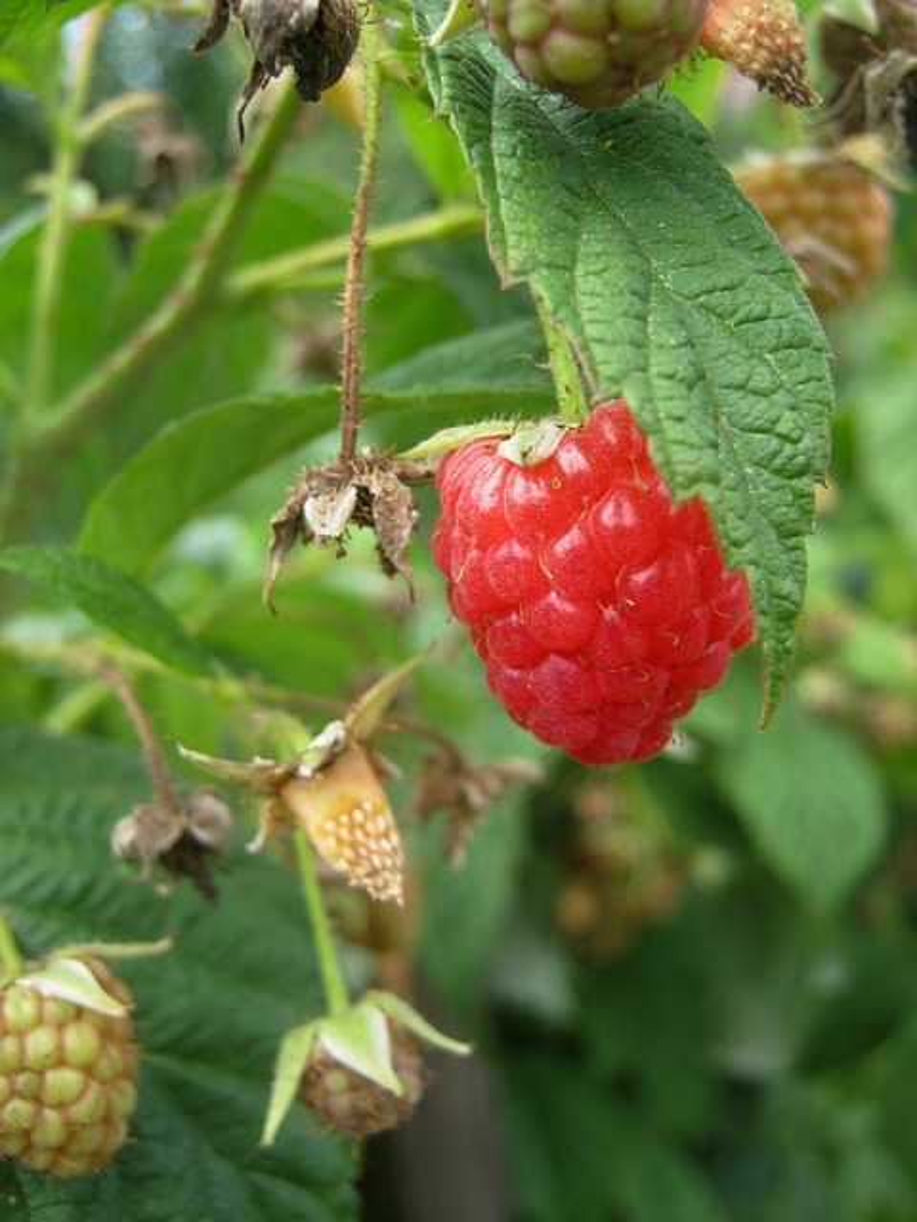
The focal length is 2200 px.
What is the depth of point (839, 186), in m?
0.19
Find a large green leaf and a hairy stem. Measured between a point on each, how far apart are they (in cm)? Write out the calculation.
Large green leaf: pixel (237, 459), depth ~ 17.7 cm
Hairy stem: pixel (339, 249), depth ~ 19.2 cm
Gap in the image plane ~ 2.1 cm
Depth gap = 19.2 - 17.7 = 1.5 cm
Straight-line distance = sqrt(gap in the image plane**2 + depth gap**2) = sqrt(2.1**2 + 1.5**2) = 2.6 cm
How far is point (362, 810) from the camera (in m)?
0.15
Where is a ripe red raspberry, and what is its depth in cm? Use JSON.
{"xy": [589, 589], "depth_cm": 14.0}
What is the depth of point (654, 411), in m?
0.13
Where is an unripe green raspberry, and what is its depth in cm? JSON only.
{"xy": [824, 220], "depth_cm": 18.8}
